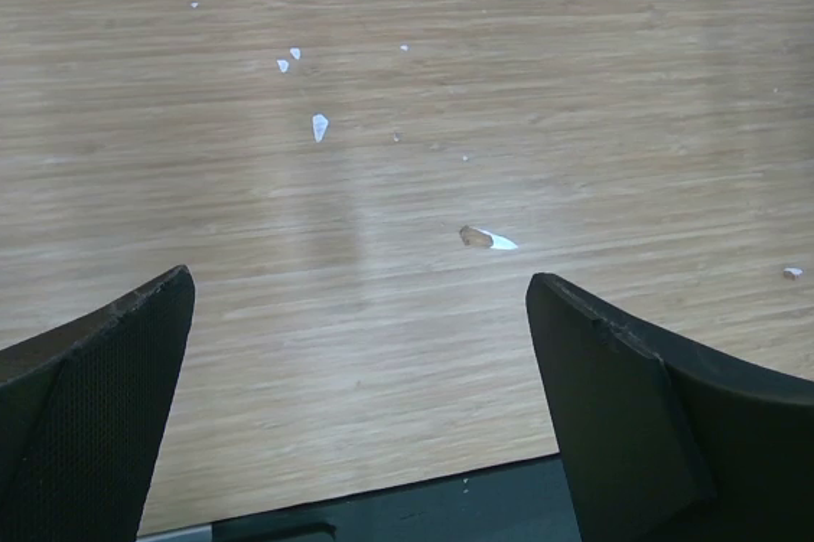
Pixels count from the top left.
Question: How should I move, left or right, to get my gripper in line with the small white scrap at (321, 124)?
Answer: left

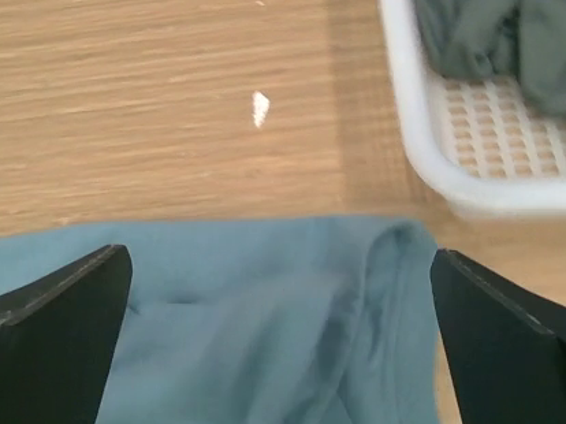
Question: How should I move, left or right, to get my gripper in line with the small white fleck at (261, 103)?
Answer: left

